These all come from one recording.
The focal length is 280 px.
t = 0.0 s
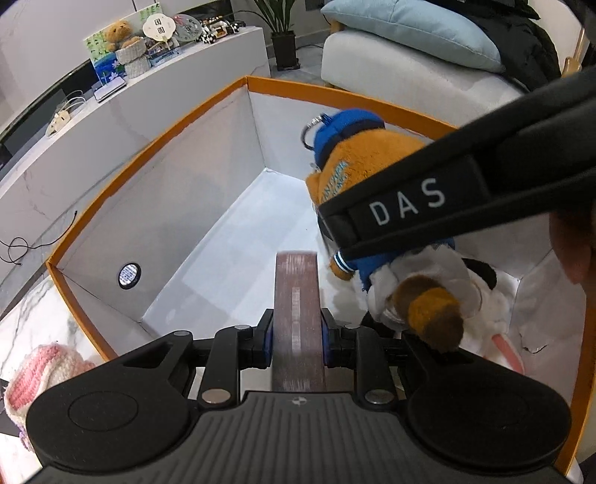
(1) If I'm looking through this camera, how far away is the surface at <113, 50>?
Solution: 77 cm
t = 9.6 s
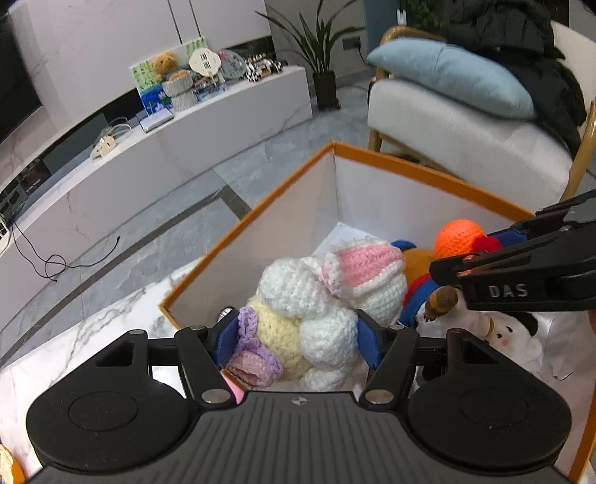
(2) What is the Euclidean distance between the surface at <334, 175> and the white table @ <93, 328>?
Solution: 37 cm
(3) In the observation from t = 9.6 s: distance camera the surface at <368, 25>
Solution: 143 cm
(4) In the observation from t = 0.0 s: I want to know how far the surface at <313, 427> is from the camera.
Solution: 5 cm
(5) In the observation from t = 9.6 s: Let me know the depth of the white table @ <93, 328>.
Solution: 29 cm
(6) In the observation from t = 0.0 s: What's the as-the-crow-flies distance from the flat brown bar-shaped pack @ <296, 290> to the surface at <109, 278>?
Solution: 16 cm
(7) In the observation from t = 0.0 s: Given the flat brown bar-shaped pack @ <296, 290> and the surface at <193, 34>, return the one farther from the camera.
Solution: the surface at <193, 34>
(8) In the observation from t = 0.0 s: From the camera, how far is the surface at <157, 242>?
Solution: 21 cm
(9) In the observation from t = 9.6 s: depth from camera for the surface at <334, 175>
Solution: 28 cm
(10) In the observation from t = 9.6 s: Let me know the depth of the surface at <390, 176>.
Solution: 23 cm
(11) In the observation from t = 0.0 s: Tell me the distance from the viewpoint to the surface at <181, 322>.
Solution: 22 cm
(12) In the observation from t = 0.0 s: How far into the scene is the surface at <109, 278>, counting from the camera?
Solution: 18 cm
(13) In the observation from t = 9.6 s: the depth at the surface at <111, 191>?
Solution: 98 cm
